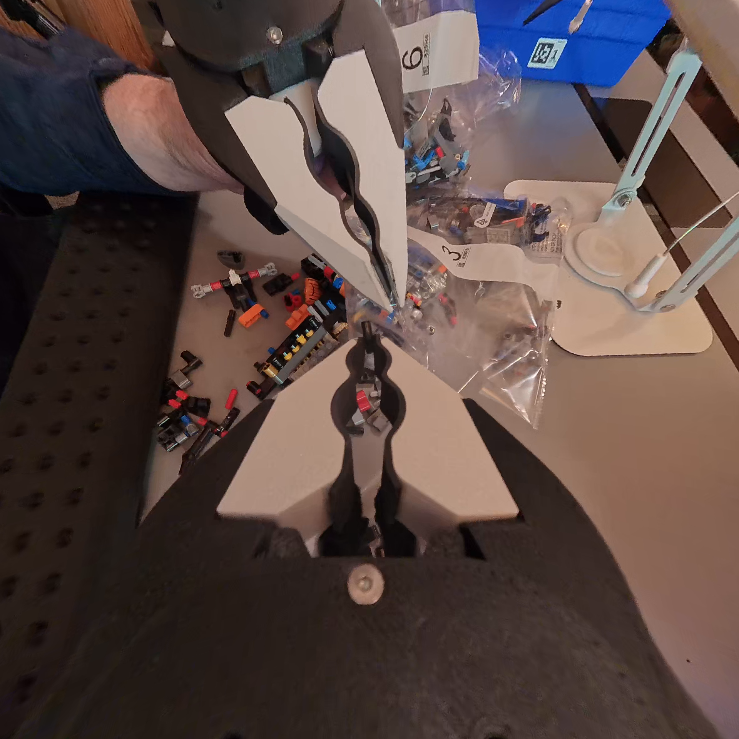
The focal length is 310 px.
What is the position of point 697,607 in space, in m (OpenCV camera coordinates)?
(0.223, 0.162, 0.211)

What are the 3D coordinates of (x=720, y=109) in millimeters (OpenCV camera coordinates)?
(1552, -1148, 1371)

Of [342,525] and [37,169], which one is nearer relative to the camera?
[342,525]

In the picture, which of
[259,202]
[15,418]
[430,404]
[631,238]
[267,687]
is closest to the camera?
[267,687]

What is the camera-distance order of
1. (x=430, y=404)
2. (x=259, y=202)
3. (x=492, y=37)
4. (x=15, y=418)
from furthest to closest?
(x=492, y=37), (x=15, y=418), (x=259, y=202), (x=430, y=404)

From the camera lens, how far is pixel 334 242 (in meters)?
0.129

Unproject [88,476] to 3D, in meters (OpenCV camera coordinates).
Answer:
(-0.172, 0.065, 0.190)

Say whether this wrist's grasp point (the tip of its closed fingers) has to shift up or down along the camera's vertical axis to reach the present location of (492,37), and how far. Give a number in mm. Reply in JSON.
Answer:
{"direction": "up", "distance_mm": 424}

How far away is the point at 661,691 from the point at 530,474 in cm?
3.6

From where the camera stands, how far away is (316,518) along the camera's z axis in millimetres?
69

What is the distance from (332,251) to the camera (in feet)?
0.433

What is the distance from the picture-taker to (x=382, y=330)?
0.847 ft

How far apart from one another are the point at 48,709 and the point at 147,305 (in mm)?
257

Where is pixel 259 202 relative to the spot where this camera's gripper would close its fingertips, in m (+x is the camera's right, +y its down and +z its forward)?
(-0.055, -0.068, 0.000)

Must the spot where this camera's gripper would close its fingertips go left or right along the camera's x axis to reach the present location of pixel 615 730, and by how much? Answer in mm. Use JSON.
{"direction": "right", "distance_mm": 29}

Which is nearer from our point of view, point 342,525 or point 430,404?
point 430,404

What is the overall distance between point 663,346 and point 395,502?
1.143 feet

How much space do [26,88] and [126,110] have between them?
7.3 cm

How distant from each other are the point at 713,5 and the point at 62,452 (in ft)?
1.569

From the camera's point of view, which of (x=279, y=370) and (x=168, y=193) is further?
(x=168, y=193)

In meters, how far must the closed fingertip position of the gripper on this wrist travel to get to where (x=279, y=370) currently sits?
0.095

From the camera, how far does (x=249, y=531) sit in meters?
0.060

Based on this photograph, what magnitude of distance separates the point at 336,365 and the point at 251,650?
0.079 m

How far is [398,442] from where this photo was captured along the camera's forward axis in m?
0.080

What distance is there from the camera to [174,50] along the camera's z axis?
0.403 ft

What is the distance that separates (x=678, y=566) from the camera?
0.721ft

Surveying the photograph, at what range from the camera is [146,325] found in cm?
23.5
